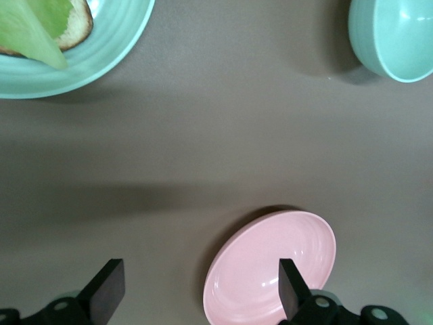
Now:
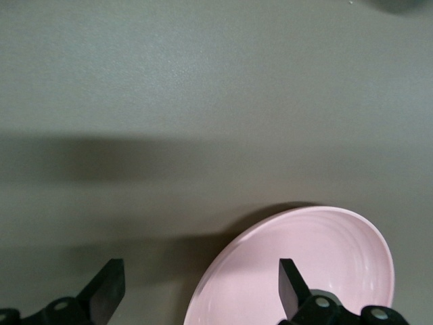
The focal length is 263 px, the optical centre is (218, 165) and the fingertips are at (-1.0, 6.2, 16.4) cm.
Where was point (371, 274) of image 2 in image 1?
[322, 251]
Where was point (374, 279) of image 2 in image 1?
[323, 254]
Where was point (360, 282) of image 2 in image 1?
[314, 255]
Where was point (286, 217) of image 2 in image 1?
[275, 217]
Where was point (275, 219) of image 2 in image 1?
[267, 219]
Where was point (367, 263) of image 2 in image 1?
[320, 244]
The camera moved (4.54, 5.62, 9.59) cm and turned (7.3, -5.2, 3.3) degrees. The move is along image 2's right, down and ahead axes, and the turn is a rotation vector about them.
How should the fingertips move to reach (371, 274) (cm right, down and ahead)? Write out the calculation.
In image 1: (322, 251)
Lens distortion: small
With the camera's turn undone = (322, 251) rotated by (-7.3, 5.2, -3.3) degrees = (363, 287)
Parallax in y = 287 - 274 = 13 px
Pixels from centre = 287 - 165 = 122 px
Depth = (focal length * move down - pixels from centre * move ahead) / parallax = (263 * 5.62 - 122 * 9.59) / 13 = (1478.06 - 1169.98) / 13 = 308.08 / 13 = 23.7 cm
Right of the camera ~ 13.9 cm
Down from the camera ~ 10.0 cm
Offset = (right, down, depth) - fingertips = (13.9, 10.0, 23.7) - (-1.0, 6.2, 16.4) = (14.9, 3.8, 7.3) cm
Would the fingertips close on that exact spot? no
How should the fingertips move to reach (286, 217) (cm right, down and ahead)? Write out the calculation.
In image 1: (275, 217)
Lens distortion: small
With the camera's turn undone = (275, 217) rotated by (-7.3, 5.2, -3.3) degrees = (307, 250)
Parallax in y = 250 - 217 = 33 px
Pixels from centre = 250 - 165 = 85 px
Depth = (focal length * move down - pixels from centre * move ahead) / parallax = (263 * 5.62 - 85 * 9.59) / 33 = (1478.06 - 815.15) / 33 = 662.91 / 33 = 20.1 cm
Right of the camera = (x - centre x) * depth / focal length = (286 - 218) * 20.1 / 263 = 5.2 cm
Down from the camera = (y - centre y) * depth / focal length = (217 - 165) * 20.1 / 263 = 4.0 cm
Offset = (right, down, depth) - fingertips = (5.2, 4.0, 20.1) - (-1.0, 6.2, 16.4) = (6.2, -2.2, 3.7) cm
Would the fingertips close on that exact spot? no
